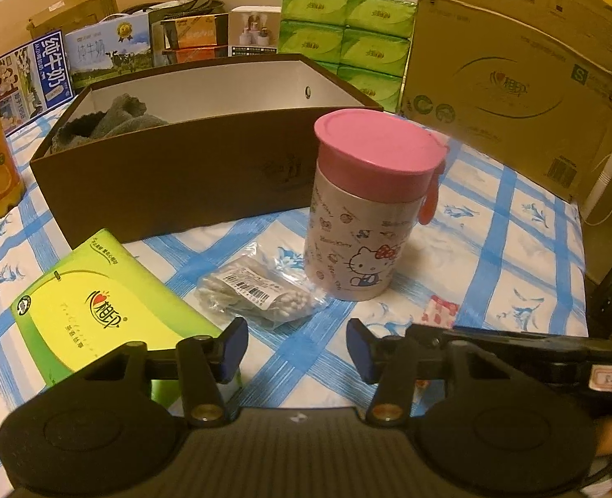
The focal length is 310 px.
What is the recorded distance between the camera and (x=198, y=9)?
1057 mm

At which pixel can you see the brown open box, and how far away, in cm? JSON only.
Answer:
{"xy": [182, 174], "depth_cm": 25.0}

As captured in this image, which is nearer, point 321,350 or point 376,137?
point 376,137

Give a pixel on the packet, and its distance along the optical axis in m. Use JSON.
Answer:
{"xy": [440, 310], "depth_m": 0.258}

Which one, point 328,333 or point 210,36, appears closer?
point 328,333

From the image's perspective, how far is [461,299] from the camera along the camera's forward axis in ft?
0.896

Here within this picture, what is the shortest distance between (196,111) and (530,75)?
0.565m

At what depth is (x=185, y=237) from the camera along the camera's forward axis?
0.295 metres

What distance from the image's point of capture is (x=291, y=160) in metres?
0.284

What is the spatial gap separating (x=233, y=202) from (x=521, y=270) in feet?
1.116

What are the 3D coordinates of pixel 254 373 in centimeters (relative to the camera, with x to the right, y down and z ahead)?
(-3.8, 9.1, 21.1)

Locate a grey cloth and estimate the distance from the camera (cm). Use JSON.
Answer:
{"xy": [112, 120], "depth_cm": 28.8}

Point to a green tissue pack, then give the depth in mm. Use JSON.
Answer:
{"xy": [100, 306], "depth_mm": 142}

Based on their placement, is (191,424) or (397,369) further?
(397,369)

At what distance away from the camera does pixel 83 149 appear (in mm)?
194

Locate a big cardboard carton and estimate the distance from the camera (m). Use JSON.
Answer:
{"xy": [512, 83], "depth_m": 0.383}

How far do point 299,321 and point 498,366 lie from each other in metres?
0.184

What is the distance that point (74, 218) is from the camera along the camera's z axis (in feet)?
0.769

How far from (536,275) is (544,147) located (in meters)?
0.282

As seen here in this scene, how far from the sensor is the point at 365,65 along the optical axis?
528 mm

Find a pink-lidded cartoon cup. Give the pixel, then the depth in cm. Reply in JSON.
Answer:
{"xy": [368, 211], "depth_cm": 19.6}

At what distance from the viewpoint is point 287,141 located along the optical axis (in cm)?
26.6

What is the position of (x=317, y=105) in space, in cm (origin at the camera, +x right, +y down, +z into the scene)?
(1.8, -21.2, 42.1)
